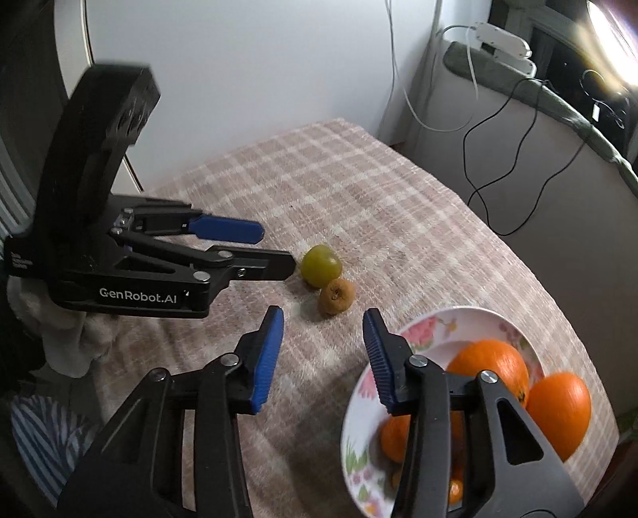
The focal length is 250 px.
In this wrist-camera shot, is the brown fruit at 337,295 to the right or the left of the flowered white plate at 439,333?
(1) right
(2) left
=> (2)
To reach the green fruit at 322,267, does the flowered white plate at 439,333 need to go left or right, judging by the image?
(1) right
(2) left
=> (2)
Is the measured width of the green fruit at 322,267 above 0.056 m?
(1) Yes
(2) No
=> (2)
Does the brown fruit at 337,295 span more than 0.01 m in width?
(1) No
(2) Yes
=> (2)
